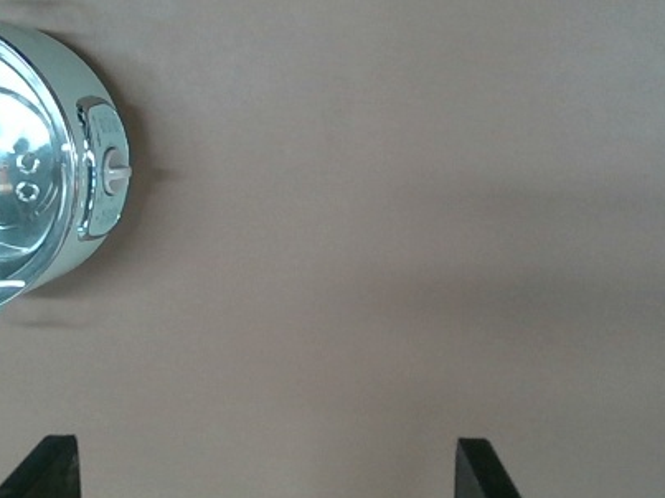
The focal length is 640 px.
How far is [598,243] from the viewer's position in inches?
24.83

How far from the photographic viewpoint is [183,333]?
25.71 inches

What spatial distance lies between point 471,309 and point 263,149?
10.21 inches

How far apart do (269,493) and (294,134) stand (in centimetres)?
38.3

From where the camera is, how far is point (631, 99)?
60.1 centimetres

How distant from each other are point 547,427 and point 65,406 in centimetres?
50.6

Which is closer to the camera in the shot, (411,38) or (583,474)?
(411,38)

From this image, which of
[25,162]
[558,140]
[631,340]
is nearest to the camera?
[25,162]

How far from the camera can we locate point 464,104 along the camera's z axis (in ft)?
1.98

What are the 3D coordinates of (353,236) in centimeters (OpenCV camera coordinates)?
(2.1, -1.2, 63.0)

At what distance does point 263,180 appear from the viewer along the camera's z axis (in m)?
0.62

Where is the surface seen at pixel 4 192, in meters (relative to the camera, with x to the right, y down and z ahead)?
(-0.301, -0.052, 0.570)

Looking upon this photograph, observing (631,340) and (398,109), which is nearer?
(398,109)

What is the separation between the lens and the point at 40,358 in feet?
2.17

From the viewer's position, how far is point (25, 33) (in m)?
0.51

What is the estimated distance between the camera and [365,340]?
65.3 cm

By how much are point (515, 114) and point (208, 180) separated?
11.78 inches

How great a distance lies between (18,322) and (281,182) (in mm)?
312

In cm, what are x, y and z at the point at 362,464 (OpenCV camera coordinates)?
(3.1, 22.7, 68.3)

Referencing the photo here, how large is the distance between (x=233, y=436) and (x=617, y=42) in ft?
1.78

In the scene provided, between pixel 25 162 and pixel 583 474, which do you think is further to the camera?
pixel 583 474

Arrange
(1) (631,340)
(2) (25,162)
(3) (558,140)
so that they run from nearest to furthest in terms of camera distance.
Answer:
(2) (25,162) < (3) (558,140) < (1) (631,340)

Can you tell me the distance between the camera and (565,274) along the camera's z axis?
0.64 metres
